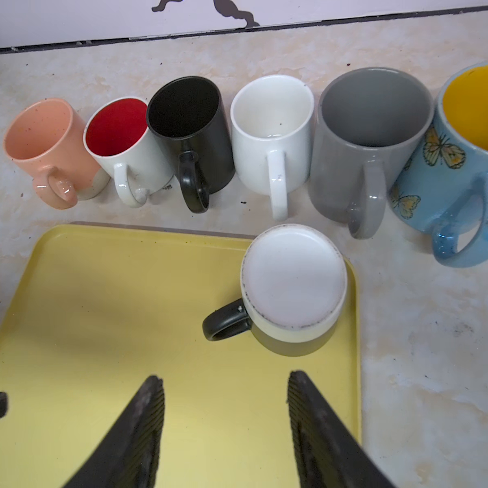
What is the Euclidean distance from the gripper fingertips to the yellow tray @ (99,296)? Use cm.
about 26.3 centimetres
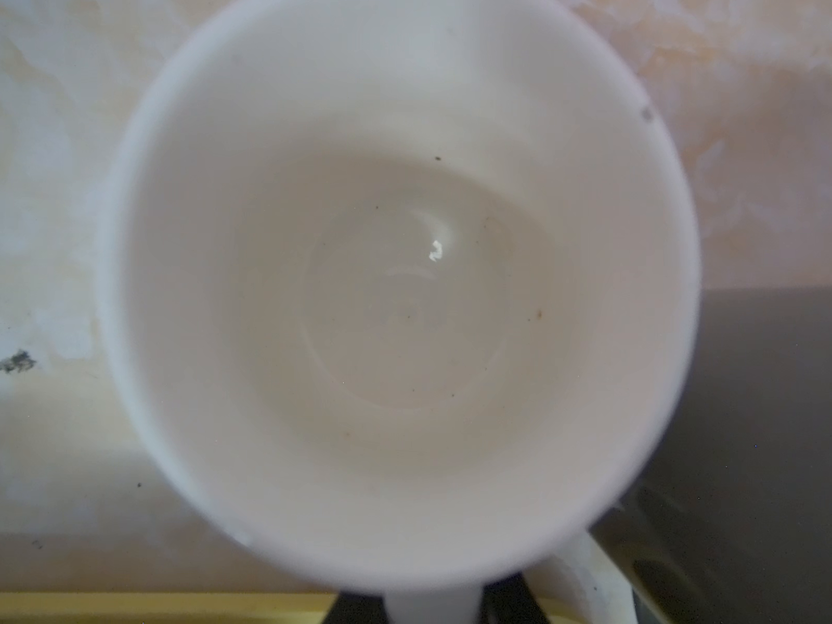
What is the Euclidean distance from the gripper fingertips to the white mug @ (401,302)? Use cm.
about 6.1 centimetres
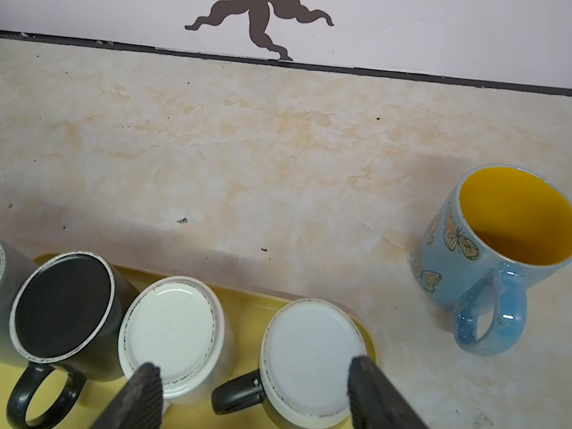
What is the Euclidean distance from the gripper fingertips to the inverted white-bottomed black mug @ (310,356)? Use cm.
about 13.6 centimetres
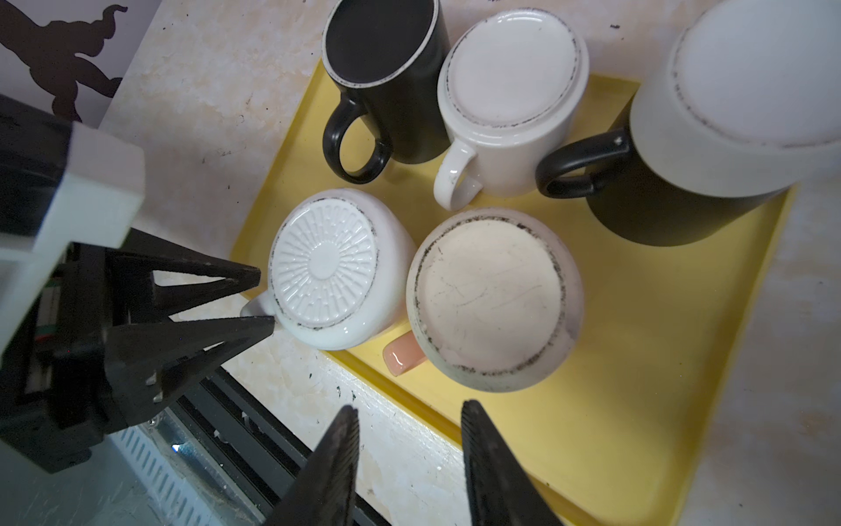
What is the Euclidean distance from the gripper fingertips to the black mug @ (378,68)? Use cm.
about 17.3 centimetres
